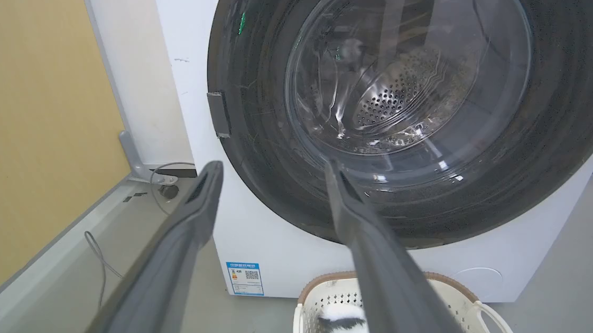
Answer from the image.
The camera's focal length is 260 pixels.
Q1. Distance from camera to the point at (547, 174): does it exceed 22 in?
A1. no

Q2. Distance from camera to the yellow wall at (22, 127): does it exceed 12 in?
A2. yes

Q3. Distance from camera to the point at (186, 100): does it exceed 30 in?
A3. no

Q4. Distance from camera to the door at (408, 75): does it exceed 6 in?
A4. yes

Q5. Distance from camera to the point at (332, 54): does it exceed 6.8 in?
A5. yes

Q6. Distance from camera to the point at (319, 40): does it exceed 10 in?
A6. yes

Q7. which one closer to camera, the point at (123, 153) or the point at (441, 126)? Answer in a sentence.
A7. I'd say the point at (441, 126).

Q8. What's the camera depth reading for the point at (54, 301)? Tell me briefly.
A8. 24.6 in, roughly.

